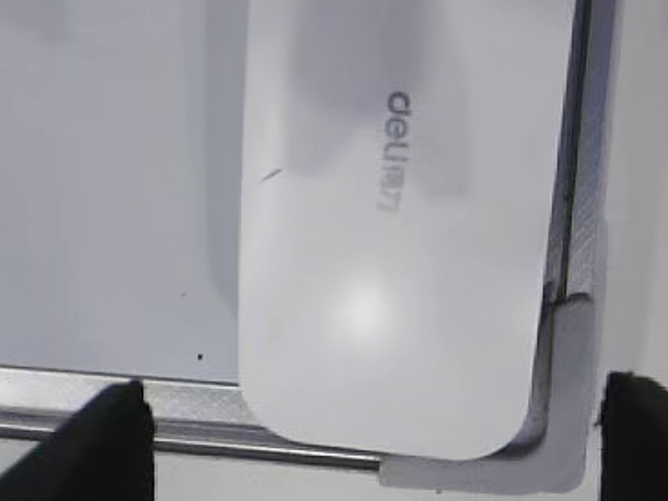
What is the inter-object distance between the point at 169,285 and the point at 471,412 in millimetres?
88

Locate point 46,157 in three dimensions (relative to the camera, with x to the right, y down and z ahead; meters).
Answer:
(-0.074, -0.024, 0.234)

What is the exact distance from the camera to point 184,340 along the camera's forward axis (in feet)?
0.781

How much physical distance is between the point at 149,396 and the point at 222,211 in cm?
5.3

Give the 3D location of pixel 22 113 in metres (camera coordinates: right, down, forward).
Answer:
(-0.079, -0.035, 0.232)

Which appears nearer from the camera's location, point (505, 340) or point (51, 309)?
point (505, 340)

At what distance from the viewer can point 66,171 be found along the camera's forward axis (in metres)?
0.234

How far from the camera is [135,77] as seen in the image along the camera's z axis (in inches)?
8.98

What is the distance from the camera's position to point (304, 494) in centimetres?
24.7

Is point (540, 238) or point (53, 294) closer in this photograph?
point (540, 238)

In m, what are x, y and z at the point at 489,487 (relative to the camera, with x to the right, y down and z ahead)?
(0.039, 0.060, 0.225)

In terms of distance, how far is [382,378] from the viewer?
198 mm

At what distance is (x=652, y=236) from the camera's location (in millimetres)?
218

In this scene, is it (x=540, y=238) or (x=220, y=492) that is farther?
(x=220, y=492)

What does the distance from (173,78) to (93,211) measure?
0.041 metres

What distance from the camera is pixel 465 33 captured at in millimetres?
183

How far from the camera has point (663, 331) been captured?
222 mm

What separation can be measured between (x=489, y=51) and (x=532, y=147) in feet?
0.072

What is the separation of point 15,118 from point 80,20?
0.030 metres

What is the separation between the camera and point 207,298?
23.6 cm

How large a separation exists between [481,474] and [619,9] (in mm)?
119
